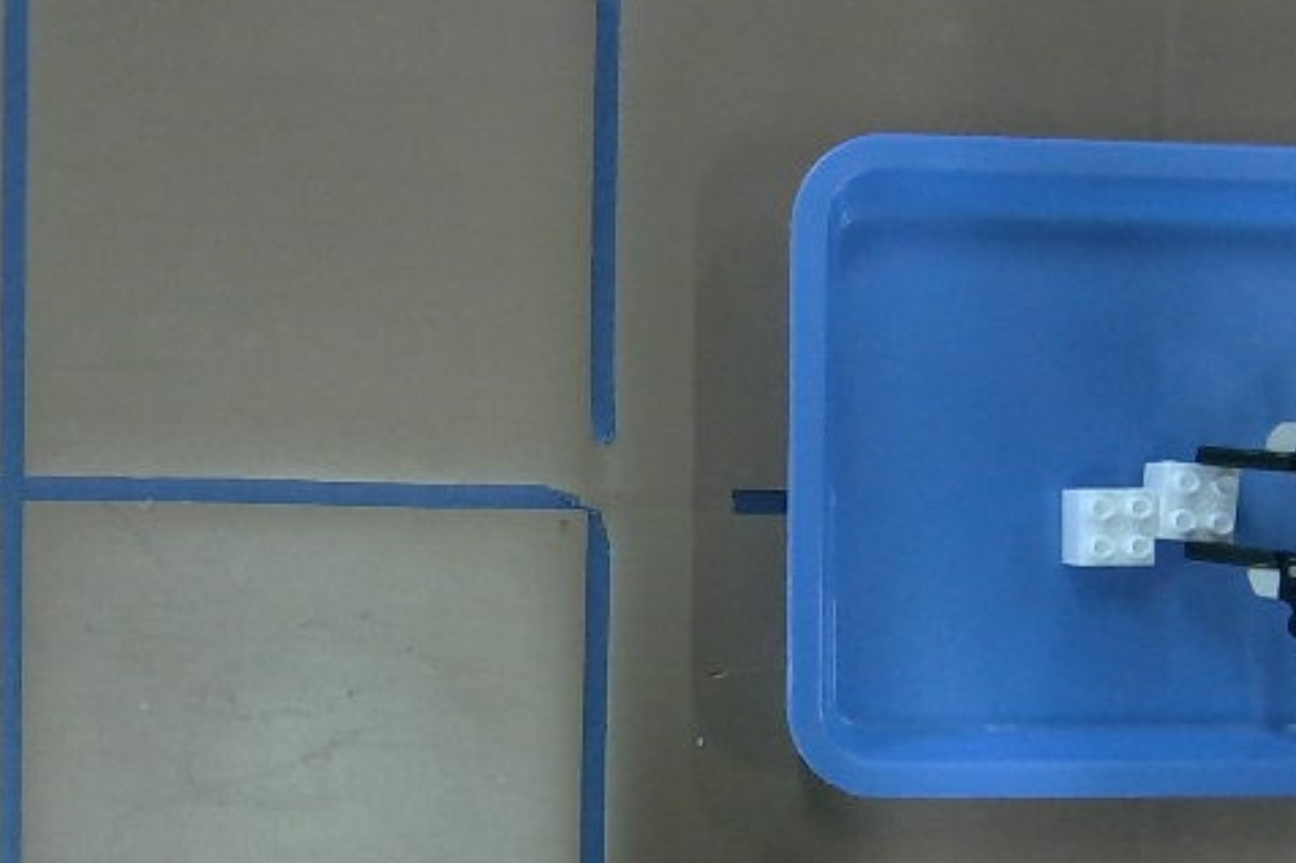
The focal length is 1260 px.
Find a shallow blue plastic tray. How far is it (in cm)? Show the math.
Location: (1030, 319)
Opposite edges: (1148, 145), (1148, 793)
Apparent size = 793 - 145 = 648 px
Real size ~ 26.3 cm
Distance = focal length * real size / apparent size = 1260 * 26.3 / 648 = 51.1 cm
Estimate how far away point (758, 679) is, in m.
0.537
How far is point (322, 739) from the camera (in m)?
0.527
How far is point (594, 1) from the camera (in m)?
0.526
